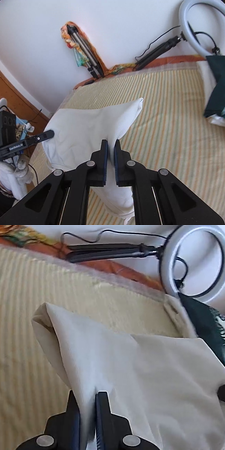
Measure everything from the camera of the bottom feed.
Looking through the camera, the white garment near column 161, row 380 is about 16.8 centimetres away.
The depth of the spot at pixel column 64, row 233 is 43.8 centimetres.
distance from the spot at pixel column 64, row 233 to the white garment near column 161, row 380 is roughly 40.3 centimetres
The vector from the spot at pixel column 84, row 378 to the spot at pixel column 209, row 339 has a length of 34.9 centimetres.
